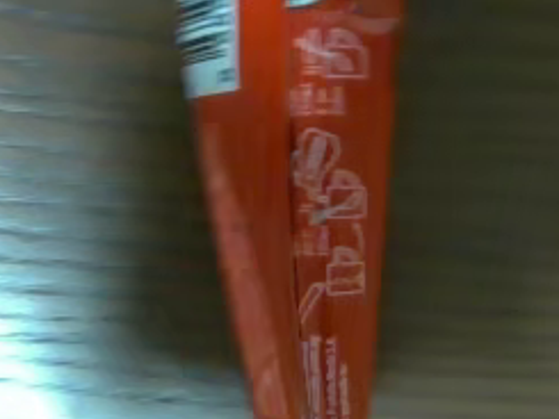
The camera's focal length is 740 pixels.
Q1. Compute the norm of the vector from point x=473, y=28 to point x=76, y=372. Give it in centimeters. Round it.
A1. Just about 8 cm.

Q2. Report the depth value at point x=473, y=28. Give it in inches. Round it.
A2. About 4 in.

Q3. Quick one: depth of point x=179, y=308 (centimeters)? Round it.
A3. It's roughly 11 cm from the lens.

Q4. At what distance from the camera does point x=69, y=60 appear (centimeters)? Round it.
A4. I'd say 10 cm.

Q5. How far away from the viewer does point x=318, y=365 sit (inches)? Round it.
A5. About 4 in.

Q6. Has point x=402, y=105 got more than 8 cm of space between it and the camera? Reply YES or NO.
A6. YES.

